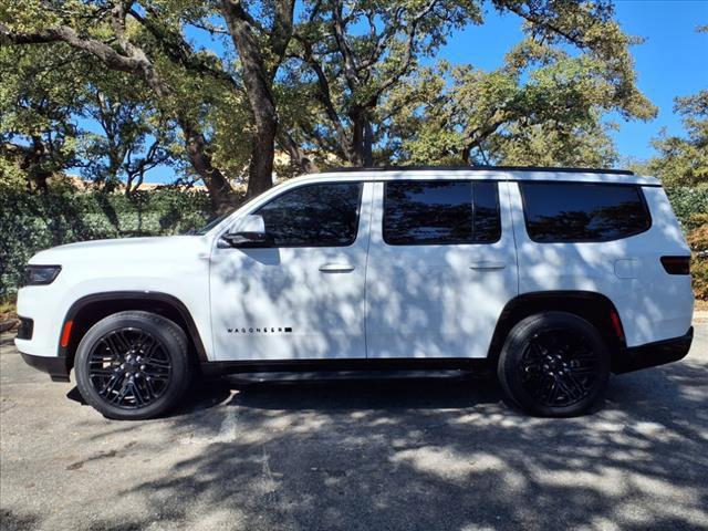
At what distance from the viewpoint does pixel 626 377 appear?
18.2 feet

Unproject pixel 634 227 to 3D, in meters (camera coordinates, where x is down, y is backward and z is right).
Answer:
(-0.30, -4.36, 2.21)

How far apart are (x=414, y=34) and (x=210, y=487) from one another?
13.2 metres

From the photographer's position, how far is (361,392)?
5.00 meters

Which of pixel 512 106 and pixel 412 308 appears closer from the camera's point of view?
pixel 412 308

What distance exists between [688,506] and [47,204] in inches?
459

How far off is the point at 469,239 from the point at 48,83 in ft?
39.1

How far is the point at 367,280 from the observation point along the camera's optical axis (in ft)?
13.7

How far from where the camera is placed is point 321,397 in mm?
4867

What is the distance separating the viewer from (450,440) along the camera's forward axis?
389 cm

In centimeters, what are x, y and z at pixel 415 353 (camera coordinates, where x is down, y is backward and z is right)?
(67, -422, 47)

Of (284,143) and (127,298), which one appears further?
(284,143)

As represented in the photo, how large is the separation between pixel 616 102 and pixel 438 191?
1291cm

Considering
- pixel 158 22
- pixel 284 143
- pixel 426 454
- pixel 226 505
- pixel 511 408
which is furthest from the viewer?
pixel 284 143

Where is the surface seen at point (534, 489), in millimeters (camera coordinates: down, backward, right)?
(1284, -3168, 1037)

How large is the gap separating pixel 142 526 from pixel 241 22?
346 inches

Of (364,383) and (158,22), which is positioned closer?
(364,383)

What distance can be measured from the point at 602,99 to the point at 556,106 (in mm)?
1421

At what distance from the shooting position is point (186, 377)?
4.26m

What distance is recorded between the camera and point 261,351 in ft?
13.8

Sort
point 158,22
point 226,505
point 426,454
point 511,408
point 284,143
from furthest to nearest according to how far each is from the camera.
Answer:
point 284,143, point 158,22, point 511,408, point 426,454, point 226,505

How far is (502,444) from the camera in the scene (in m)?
3.83

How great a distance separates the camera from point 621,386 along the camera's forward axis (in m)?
5.24
